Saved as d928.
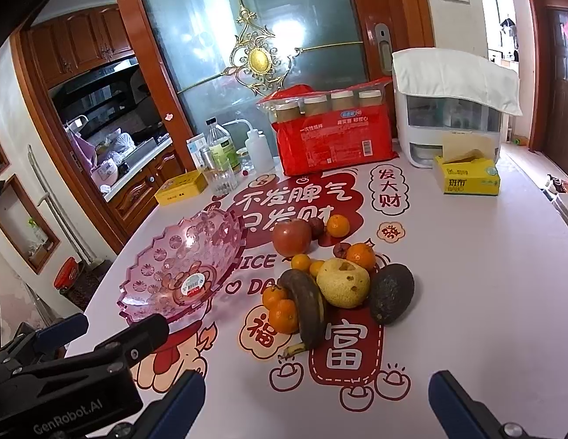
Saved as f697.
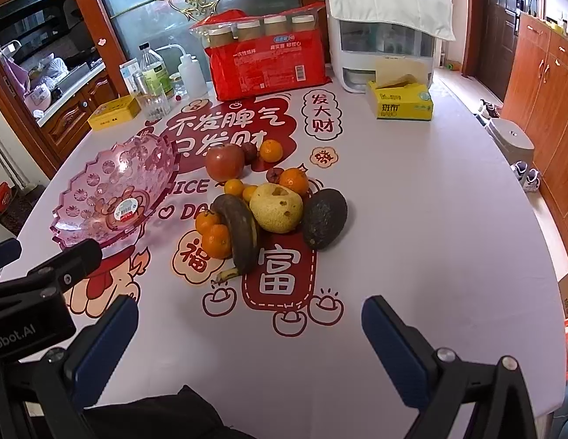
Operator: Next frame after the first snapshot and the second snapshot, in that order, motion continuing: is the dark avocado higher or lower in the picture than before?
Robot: higher
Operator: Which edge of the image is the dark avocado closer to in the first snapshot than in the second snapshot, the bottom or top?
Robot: bottom
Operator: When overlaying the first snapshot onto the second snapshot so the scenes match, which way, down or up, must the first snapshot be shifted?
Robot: up
